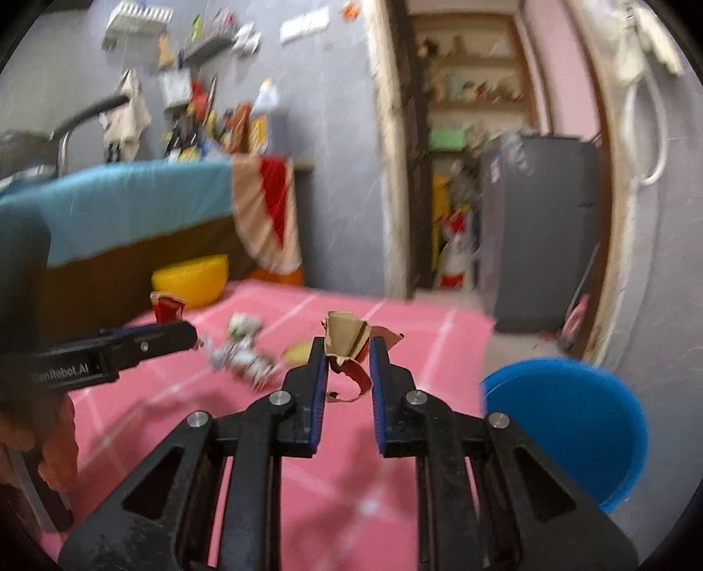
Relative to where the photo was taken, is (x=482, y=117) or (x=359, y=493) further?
(x=482, y=117)

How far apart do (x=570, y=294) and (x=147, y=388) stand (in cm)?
132.1

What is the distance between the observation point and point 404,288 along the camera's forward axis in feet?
2.604

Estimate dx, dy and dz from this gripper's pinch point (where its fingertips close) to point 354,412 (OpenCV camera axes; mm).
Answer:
(5, 64, 58)

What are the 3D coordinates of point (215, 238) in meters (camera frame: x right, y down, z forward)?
(-0.260, -0.081, 0.489)

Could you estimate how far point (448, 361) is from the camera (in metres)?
0.223

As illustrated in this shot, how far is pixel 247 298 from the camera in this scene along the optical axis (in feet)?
1.340

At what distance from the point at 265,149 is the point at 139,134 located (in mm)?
486

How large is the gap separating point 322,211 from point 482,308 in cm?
99.2

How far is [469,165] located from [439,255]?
1.908 feet

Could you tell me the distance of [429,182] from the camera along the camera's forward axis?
1.373 m

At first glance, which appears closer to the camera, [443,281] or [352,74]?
[352,74]

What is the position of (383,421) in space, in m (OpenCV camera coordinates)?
(0.011, 0.041, 0.070)

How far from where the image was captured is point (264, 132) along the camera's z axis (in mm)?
574

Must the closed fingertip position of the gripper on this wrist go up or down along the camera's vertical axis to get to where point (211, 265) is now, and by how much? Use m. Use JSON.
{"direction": "up", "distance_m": 0.057}

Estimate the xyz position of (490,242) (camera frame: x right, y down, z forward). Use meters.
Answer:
(0.672, -0.172, 1.130)

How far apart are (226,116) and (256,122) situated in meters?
0.278

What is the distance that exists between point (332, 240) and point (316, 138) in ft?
1.008

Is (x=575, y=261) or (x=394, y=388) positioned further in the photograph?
(x=575, y=261)

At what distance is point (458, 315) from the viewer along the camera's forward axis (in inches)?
11.87

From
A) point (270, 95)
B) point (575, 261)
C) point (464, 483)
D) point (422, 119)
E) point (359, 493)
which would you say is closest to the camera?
point (464, 483)

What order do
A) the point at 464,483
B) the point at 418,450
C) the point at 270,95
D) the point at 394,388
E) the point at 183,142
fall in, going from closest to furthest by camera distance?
the point at 464,483, the point at 418,450, the point at 394,388, the point at 270,95, the point at 183,142

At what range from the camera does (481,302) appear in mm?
1326

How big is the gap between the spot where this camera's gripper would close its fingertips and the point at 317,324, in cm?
21.4

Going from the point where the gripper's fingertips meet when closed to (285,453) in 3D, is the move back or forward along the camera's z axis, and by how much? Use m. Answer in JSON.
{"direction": "back", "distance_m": 0.067}

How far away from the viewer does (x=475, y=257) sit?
4.873 ft

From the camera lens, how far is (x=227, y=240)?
1.683 feet
